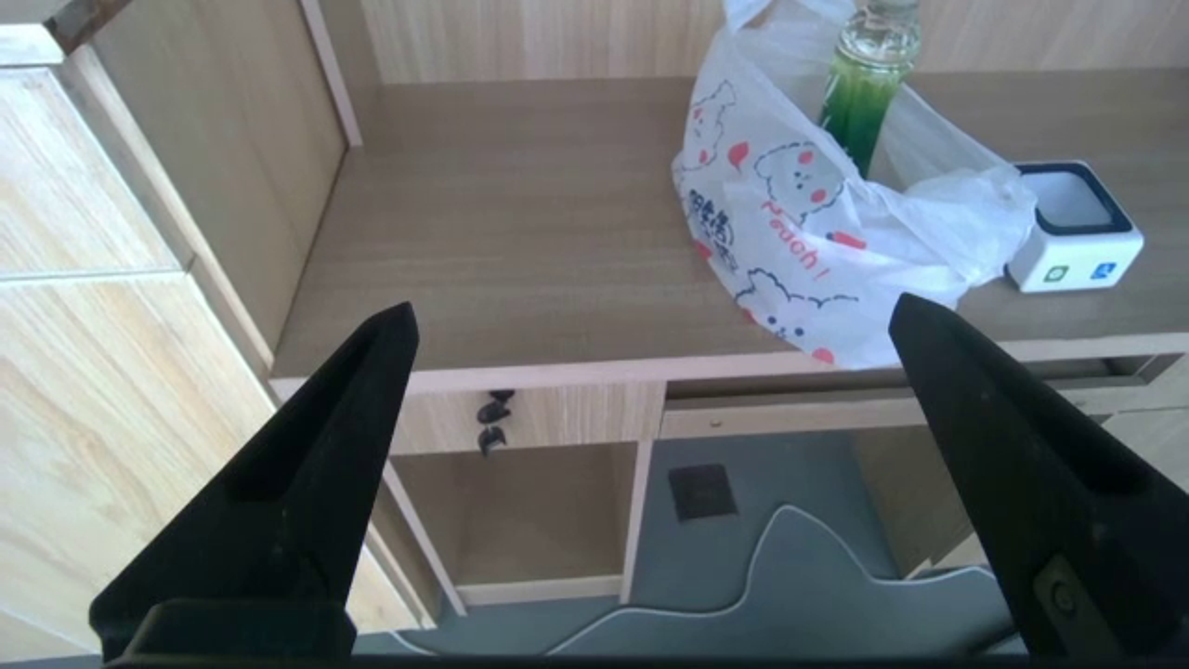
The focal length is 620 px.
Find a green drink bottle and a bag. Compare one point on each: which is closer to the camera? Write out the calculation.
Green drink bottle: pixel (877, 49), depth ~ 48.4 cm
Bag: pixel (820, 240), depth ~ 42.7 cm
Depths: 42.7 < 48.4
Closer to the camera: bag
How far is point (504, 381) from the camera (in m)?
0.494
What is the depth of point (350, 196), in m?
0.603
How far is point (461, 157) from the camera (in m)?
0.641
